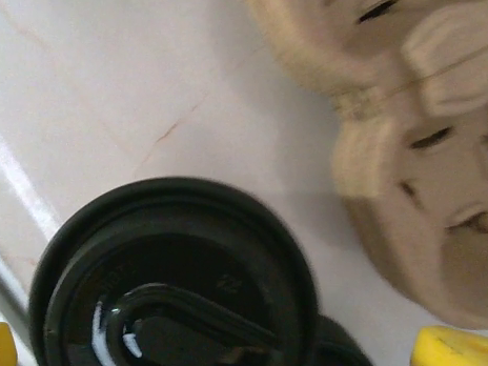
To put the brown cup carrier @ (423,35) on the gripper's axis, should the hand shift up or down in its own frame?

up

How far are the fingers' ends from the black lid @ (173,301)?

21 millimetres

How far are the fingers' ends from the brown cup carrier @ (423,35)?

132 millimetres

